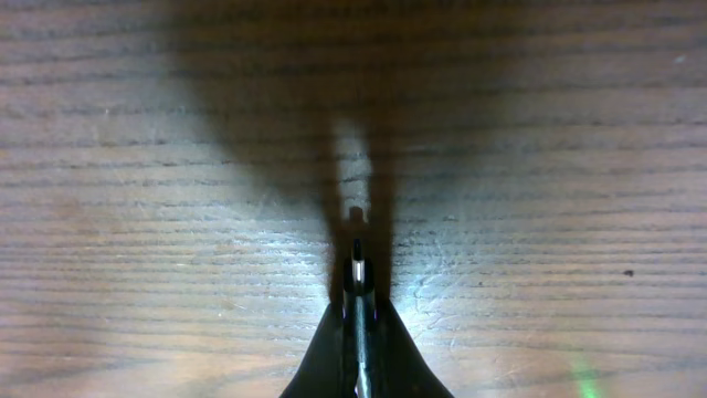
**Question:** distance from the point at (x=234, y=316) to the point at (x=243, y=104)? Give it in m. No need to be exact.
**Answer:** It's about 0.07m.

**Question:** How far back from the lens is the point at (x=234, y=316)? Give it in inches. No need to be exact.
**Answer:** 4in, roughly.

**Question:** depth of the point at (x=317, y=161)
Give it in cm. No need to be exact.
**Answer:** The camera is 6cm from the point at (x=317, y=161).

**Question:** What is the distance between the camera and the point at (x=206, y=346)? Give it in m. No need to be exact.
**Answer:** Around 0.11m.

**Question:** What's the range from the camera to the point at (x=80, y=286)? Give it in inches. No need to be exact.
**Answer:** The depth is 4in.

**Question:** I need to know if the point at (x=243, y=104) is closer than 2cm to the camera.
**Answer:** No.

